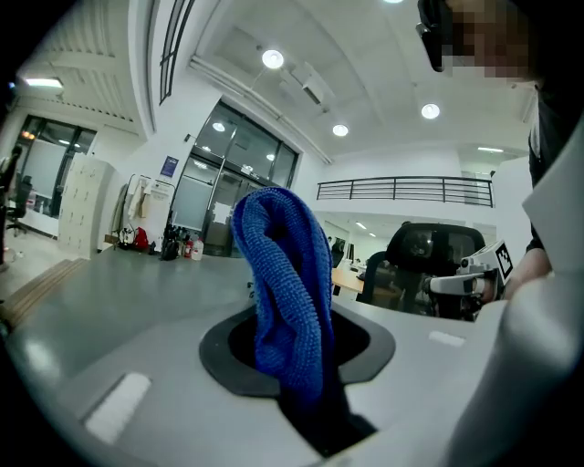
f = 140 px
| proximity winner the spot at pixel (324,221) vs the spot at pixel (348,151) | The spot at pixel (348,151). |
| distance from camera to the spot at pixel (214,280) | 2.06 m. |
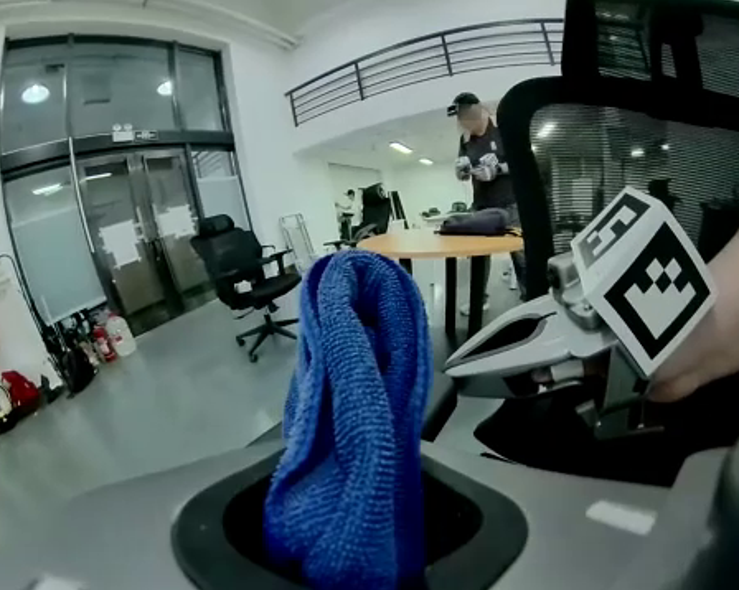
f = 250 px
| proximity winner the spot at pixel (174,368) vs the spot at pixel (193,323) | The spot at pixel (174,368). |
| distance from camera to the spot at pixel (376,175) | 6.65 m. |
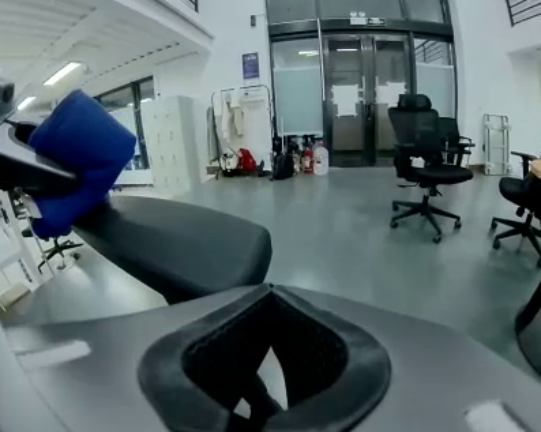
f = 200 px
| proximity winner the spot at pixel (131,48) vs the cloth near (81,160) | The cloth near (81,160). |
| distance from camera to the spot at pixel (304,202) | 2.25 m. |
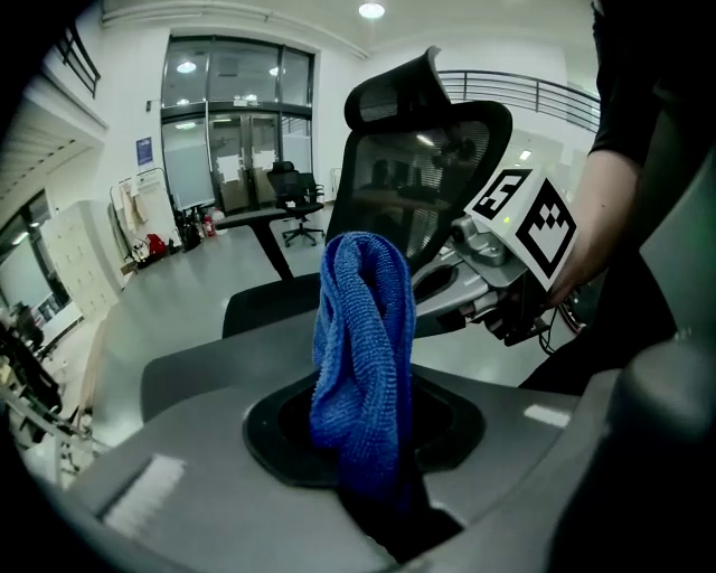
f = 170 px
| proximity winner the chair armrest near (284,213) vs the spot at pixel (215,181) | The chair armrest near (284,213). |
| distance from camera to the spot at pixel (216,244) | 2.25 m. |
